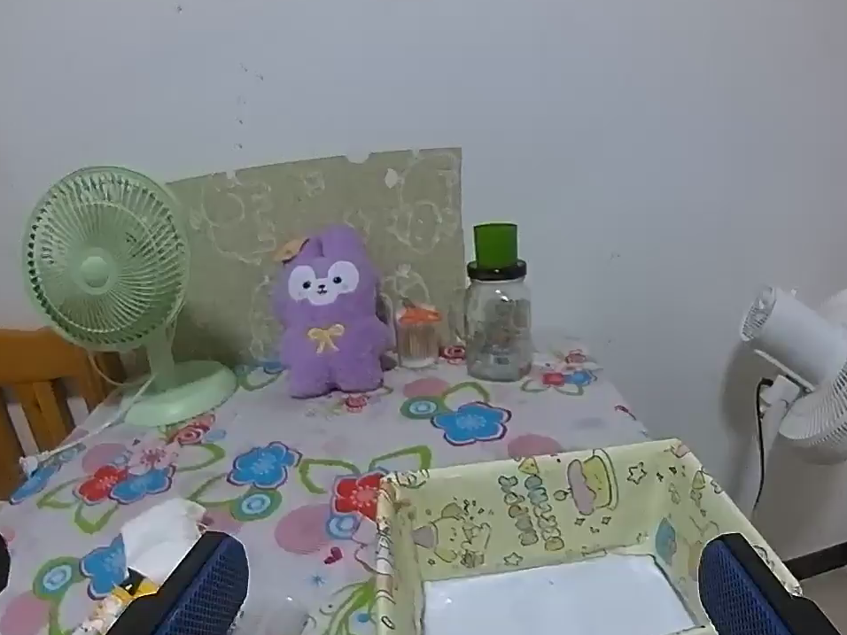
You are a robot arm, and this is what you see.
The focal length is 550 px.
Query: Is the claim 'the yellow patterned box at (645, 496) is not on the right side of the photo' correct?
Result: no
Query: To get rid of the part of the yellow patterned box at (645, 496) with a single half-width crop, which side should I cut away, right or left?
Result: right
